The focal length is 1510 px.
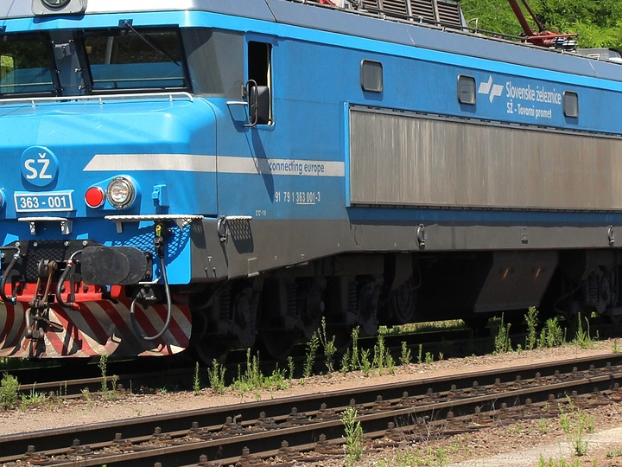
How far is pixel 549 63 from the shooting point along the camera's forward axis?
803 inches

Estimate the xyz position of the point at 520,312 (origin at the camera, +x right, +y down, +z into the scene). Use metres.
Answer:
(3.47, 1.30, 25.00)

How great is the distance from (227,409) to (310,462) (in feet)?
5.32

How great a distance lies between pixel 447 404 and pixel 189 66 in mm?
4048

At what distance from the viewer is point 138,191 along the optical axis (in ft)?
46.8

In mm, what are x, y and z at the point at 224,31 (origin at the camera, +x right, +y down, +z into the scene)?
(-845, -1964, 14625)

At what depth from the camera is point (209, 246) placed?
14495 millimetres

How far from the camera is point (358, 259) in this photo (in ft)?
56.6

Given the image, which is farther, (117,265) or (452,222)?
(452,222)

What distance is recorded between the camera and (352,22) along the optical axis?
16.5 m

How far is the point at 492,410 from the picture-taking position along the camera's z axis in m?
14.6

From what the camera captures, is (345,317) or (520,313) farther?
(520,313)

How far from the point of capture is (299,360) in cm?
1848

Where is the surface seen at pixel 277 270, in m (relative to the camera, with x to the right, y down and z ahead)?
(-0.34, 0.38, 15.81)

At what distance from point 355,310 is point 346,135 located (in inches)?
92.5

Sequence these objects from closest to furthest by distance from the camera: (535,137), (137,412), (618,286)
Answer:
(137,412) < (535,137) < (618,286)

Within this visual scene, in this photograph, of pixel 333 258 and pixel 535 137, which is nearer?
pixel 333 258

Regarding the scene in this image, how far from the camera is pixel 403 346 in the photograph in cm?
2014

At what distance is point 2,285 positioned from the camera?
14.9 m

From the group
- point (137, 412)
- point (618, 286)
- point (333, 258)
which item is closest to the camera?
point (137, 412)

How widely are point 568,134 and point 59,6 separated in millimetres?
8311

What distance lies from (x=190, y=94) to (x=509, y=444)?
456cm

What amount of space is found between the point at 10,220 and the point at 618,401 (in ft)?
21.1
